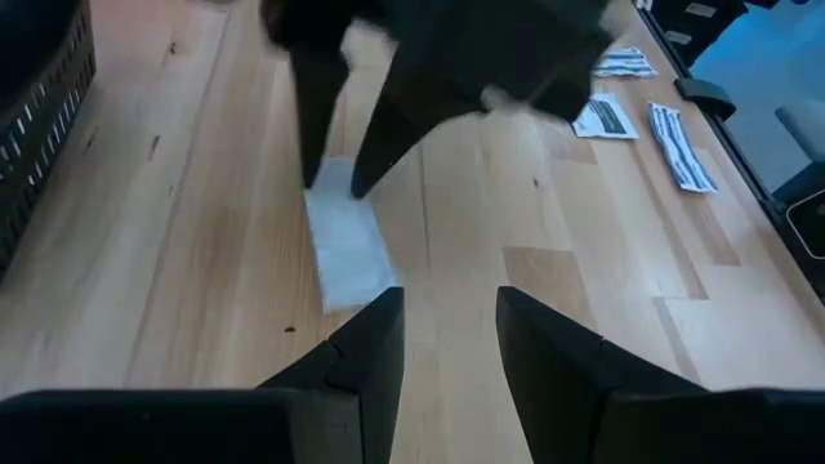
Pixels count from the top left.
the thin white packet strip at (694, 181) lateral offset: Right: 199 millimetres.
